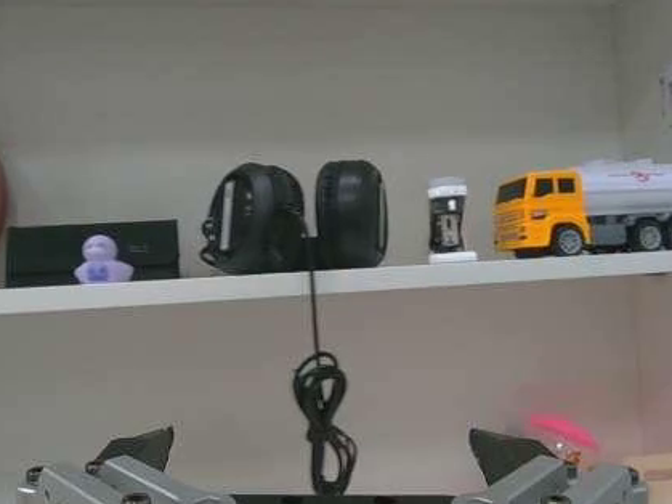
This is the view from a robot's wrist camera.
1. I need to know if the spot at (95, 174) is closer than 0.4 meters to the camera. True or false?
False.
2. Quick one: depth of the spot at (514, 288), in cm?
It's roughly 79.3 centimeters from the lens.
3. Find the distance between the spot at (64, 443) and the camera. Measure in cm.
Its depth is about 66.3 centimeters.
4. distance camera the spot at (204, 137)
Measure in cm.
Looks like 72.4 centimeters.
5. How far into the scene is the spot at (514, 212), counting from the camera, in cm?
62.9 centimeters, roughly.
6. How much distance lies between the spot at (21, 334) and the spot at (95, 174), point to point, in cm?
About 19.6 centimeters, straight-line.
